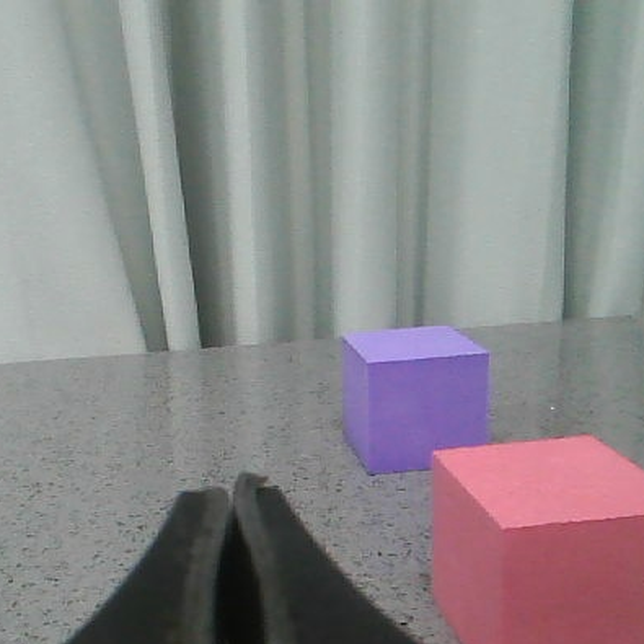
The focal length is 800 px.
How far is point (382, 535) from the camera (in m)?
0.347
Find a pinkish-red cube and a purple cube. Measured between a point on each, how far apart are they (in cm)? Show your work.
Pinkish-red cube: pixel (563, 550), depth ~ 23.5 cm
Purple cube: pixel (414, 382), depth ~ 39.5 cm
Offset across the image ~ 4.4 cm
Depth offset = 39.5 - 23.5 = 16.0 cm
Total distance = sqrt(offset across the image**2 + depth offset**2) = sqrt(4.4**2 + 16.0**2) = 16.6 cm
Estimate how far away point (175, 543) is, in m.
0.098
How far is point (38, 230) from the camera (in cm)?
63.8
